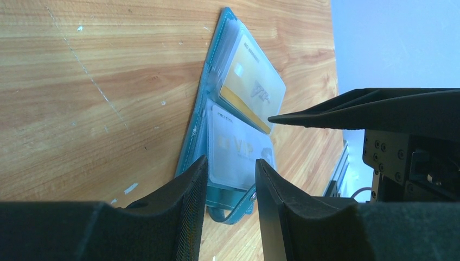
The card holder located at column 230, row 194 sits 1.8 inches from the gripper's fingertips.
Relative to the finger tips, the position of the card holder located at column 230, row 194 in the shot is lower.
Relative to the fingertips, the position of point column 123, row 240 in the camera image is lower.
